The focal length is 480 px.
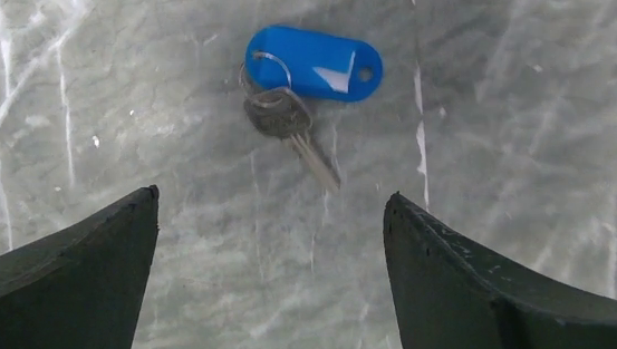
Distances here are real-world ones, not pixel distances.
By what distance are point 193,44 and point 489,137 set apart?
0.383 ft

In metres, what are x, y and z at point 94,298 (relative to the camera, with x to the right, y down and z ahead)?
(-0.045, 0.026, 0.101)

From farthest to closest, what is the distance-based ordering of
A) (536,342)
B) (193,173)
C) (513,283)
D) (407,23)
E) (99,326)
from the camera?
(193,173) → (407,23) → (99,326) → (513,283) → (536,342)

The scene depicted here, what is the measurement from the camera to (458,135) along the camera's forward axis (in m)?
0.187

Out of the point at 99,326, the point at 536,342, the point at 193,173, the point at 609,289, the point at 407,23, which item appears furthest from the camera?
the point at 609,289

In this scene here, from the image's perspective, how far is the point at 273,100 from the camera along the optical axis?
0.558ft

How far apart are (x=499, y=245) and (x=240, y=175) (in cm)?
11.6

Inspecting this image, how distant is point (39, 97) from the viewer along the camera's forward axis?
0.175 meters

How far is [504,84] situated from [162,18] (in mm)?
125

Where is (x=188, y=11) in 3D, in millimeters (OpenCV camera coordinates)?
(-42, -56, 161)

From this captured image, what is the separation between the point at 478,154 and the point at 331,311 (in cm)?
10.0

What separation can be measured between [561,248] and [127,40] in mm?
198

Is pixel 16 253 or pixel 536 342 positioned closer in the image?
pixel 536 342

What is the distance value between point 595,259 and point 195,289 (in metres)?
0.179

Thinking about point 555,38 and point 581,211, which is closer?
point 555,38

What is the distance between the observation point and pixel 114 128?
18.2 centimetres

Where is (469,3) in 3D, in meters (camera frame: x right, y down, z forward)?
(0.055, -0.058, 0.162)

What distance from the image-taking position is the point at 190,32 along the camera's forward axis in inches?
6.48

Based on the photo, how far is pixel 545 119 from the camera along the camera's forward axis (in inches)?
7.28

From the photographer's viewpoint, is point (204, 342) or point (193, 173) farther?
point (204, 342)

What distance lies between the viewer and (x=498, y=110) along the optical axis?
18.2cm

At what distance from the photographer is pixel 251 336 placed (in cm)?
23.9

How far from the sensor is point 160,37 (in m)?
0.165
